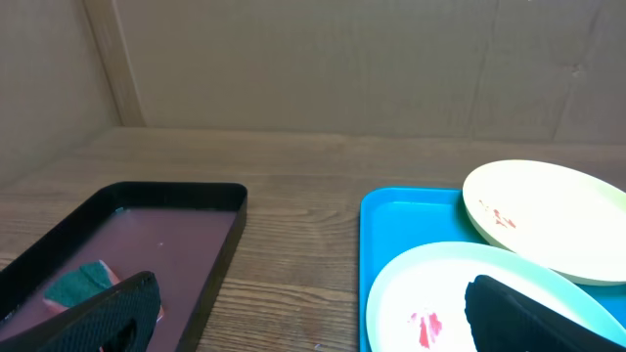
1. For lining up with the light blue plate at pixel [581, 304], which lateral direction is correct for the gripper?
right
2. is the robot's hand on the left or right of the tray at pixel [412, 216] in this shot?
left
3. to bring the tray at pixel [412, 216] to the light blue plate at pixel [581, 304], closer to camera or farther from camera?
closer
